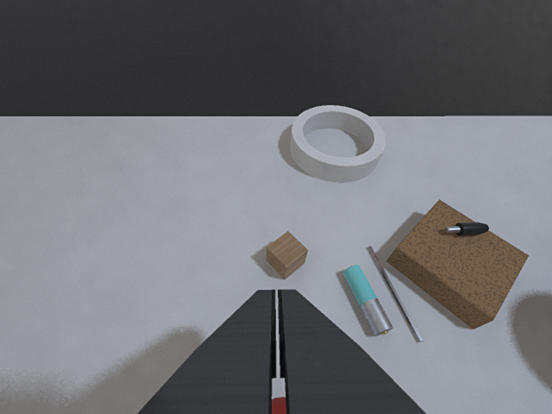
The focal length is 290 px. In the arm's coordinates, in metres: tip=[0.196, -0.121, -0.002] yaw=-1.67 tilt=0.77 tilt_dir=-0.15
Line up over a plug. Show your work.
Plug: pixel (467, 228)
Spot straight below the gripper: (271, 348)
Offset right in the image: about 0.153 m
Offset up in the image: about 0.078 m
Image right, in the arm's axes = (cos(yaw), sin(yaw)) = (cos(-1.67), sin(-1.67)) = (-0.099, -0.995)
Image up, in the arm's axes = (-sin(yaw), cos(yaw)) = (0.995, -0.099)
Move = offset right * image right + offset up * image up = 0.153 * (-0.099, -0.995) + 0.078 * (0.995, -0.099) = (0.062, -0.160) m
Goal = tip + move = (0.196, -0.121) + (0.062, -0.160) = (0.258, -0.281) m
Distance to move = sqrt(0.062^2 + (-0.160)^2) = 0.172 m
Already lined up (within 0.02 m)? 0.172 >= 0.02, so no
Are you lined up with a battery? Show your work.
Battery: pixel (367, 300)
Spot straight below the gripper: (271, 348)
Offset right in the image: about 0.070 m
Offset up in the image: about 0.028 m
Image right, in the arm's axes = (cos(yaw), sin(yaw)) = (cos(-1.67), sin(-1.67)) = (-0.099, -0.995)
Image up, in the arm's axes = (-sin(yaw), cos(yaw)) = (0.995, -0.099)
Move = offset right * image right + offset up * image up = 0.070 * (-0.099, -0.995) + 0.028 * (0.995, -0.099) = (0.021, -0.072) m
Goal = tip + move = (0.196, -0.121) + (0.021, -0.072) = (0.217, -0.193) m
Distance to move = sqrt(0.021^2 + (-0.072)^2) = 0.075 m
Lined up (within 0.02 m)? 0.075 >= 0.02, so no
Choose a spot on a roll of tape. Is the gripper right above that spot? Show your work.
Roll of tape: pixel (334, 165)
Spot straight below the gripper: (271, 348)
Offset right in the image: about 0.061 m
Offset up in the image: about 0.157 m
Image right, in the arm's axes = (cos(yaw), sin(yaw)) = (cos(-1.67), sin(-1.67)) = (-0.099, -0.995)
Image up, in the arm's axes = (-sin(yaw), cos(yaw)) = (0.995, -0.099)
Move = offset right * image right + offset up * image up = 0.061 * (-0.099, -0.995) + 0.157 * (0.995, -0.099) = (0.150, -0.076) m
Goal = tip + move = (0.196, -0.121) + (0.150, -0.076) = (0.346, -0.197) m
Distance to move = sqrt(0.150^2 + (-0.076)^2) = 0.168 m
Lined up (within 0.02 m)? 0.168 >= 0.02, so no
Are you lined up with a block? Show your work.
Block: pixel (286, 254)
Spot straight below the gripper: (271, 348)
Offset right in the image: about 0.012 m
Offset up in the image: about 0.060 m
Image right, in the arm's axes = (cos(yaw), sin(yaw)) = (cos(-1.67), sin(-1.67)) = (-0.099, -0.995)
Image up, in the arm's axes = (-sin(yaw), cos(yaw)) = (0.995, -0.099)
Move = offset right * image right + offset up * image up = 0.012 * (-0.099, -0.995) + 0.060 * (0.995, -0.099) = (0.059, -0.018) m
Goal = tip + move = (0.196, -0.121) + (0.059, -0.018) = (0.255, -0.139) m
Distance to move = sqrt(0.059^2 + (-0.018)^2) = 0.062 m
Lined up (within 0.02 m)? 0.062 >= 0.02, so no
